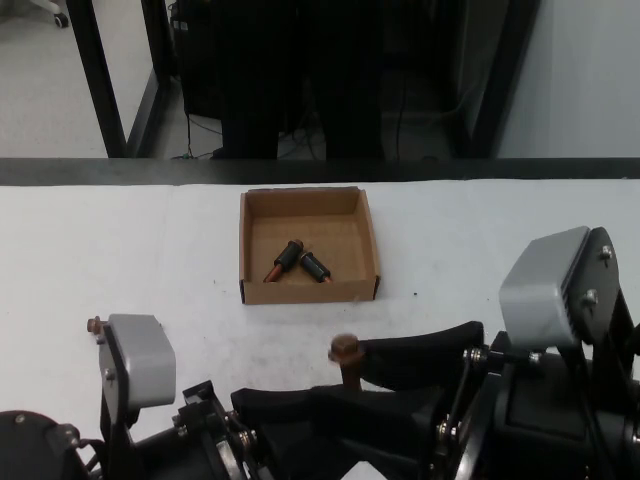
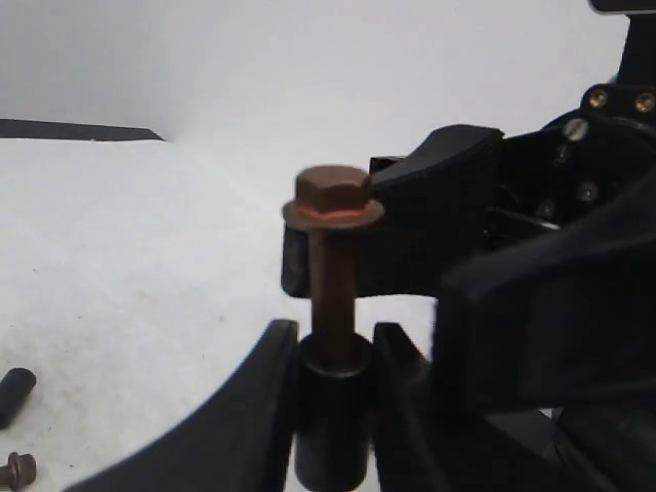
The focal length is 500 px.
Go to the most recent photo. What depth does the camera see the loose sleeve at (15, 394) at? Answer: approximately 30.3 centimeters
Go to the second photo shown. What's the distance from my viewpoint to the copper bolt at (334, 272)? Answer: approximately 9.6 centimeters
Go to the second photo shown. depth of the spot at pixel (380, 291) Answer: approximately 13.4 centimeters
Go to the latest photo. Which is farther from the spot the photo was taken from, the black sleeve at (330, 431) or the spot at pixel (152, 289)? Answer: the spot at pixel (152, 289)
